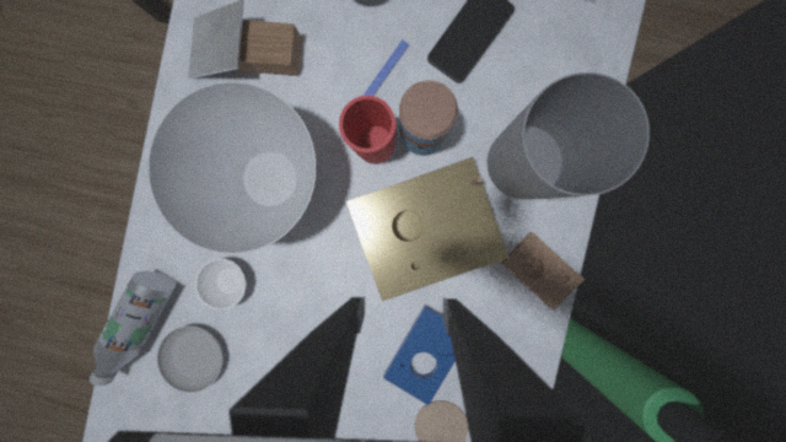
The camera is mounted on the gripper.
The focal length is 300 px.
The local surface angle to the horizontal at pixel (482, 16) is 0 deg.
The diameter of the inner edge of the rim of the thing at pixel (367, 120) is 6 cm.
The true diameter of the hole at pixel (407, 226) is 5 cm.
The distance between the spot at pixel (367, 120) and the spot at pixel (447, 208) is 18 cm.
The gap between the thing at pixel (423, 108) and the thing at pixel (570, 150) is 7 cm.
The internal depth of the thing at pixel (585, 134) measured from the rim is 16 cm.
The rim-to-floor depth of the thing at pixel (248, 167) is 11 cm.
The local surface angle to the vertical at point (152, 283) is 1 deg.
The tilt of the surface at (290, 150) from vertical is 37 deg.
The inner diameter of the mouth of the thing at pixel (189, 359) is 10 cm.
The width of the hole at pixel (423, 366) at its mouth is 4 cm.
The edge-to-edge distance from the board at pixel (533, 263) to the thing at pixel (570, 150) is 5 cm.
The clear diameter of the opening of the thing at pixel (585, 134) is 13 cm.
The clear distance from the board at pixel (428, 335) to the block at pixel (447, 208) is 4 cm.
